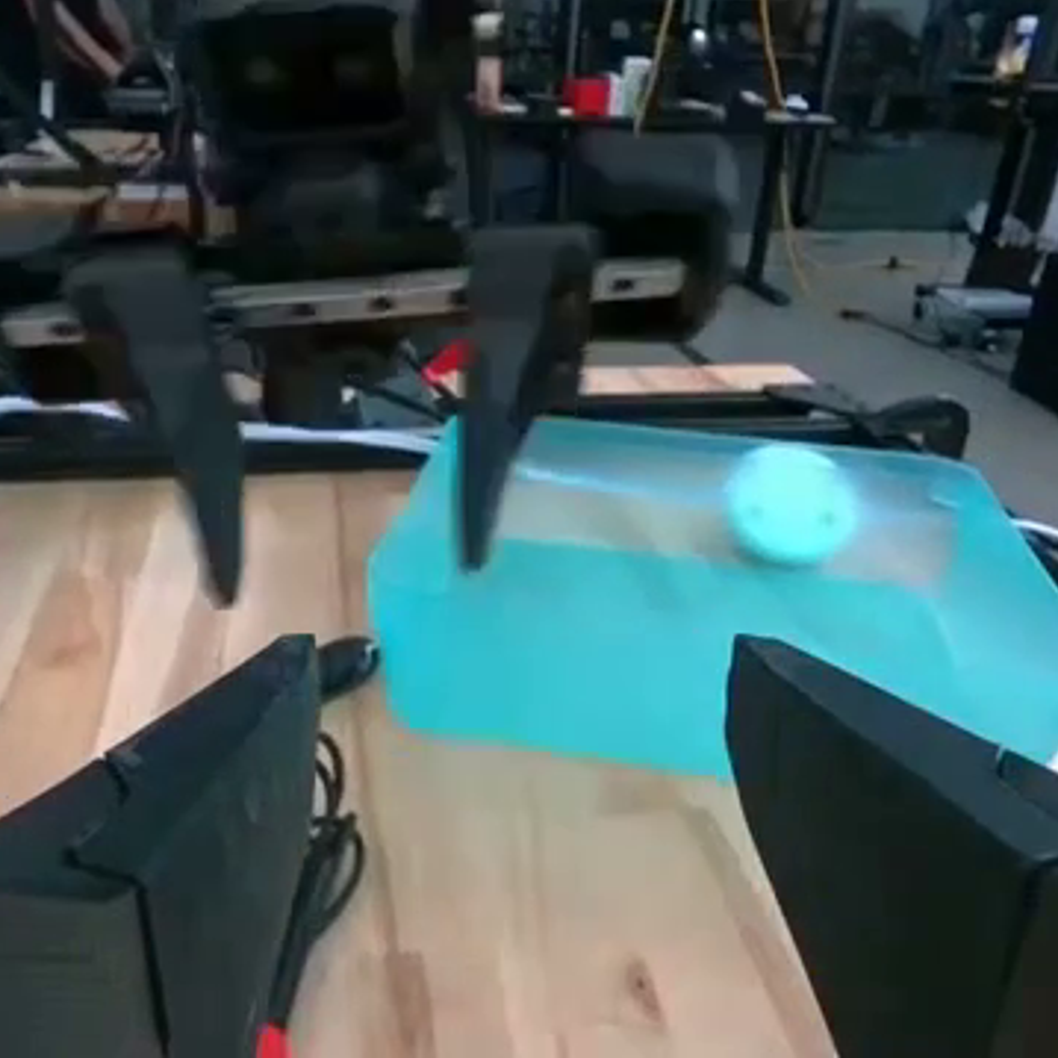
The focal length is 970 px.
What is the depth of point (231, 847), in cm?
7.5
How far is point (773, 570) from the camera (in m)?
0.476
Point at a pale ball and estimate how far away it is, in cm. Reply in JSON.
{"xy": [797, 508], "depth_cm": 48.1}
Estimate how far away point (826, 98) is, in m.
4.066
